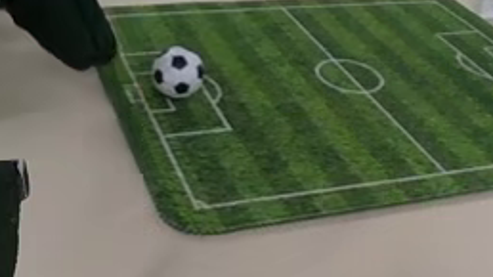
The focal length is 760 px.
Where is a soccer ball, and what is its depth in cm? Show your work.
Position in the image: (178, 75)
Edges: (178, 46), (178, 98)
Span in the image = 98 - 46 = 52 px
Physical span ≈ 2.2 cm
Distance = focal length × physical span / span in the image = 760 × 2.2 / 52 = 32.2 cm
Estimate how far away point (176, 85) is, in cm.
32.1
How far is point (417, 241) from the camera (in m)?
0.265
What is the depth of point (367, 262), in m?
0.252
